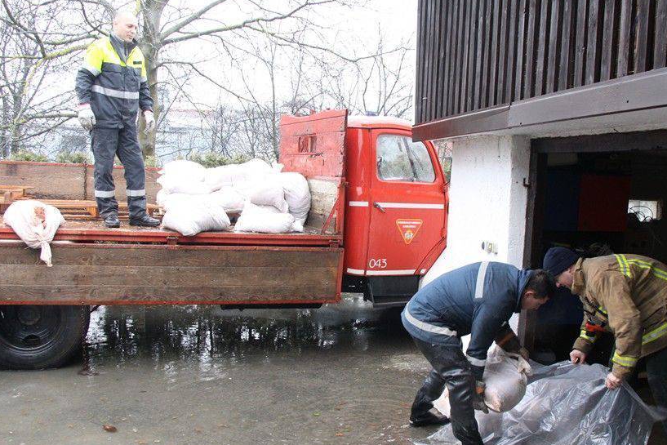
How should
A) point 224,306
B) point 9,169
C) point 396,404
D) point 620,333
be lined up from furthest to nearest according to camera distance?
point 9,169 > point 224,306 > point 396,404 > point 620,333

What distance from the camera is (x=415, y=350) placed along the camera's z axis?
673 cm

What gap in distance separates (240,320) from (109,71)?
10.6 feet

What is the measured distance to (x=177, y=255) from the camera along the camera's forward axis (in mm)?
5658

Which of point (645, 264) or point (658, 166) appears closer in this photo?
point (645, 264)

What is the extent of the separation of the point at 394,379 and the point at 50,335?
306 centimetres

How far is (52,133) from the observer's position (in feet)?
50.4

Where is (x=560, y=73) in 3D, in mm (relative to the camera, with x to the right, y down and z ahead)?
(1400, -921, 3958)

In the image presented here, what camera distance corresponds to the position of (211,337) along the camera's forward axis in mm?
6996

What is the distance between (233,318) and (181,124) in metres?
12.2

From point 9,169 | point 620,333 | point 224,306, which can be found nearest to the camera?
point 620,333

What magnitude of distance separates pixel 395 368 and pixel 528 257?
1.82 m

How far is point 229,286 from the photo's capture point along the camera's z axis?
19.1 feet

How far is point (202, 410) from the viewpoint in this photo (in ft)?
16.2

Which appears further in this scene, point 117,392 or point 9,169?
point 9,169

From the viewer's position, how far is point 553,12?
4043 mm

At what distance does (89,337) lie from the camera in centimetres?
688

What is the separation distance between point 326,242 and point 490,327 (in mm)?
2555

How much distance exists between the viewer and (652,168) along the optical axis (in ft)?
22.1

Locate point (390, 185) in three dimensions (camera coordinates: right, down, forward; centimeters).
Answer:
(58, -37, 656)

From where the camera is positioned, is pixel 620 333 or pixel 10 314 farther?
pixel 10 314

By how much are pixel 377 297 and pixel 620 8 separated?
380 cm

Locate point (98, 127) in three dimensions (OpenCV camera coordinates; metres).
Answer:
(-2.13, -0.86, 6.00)
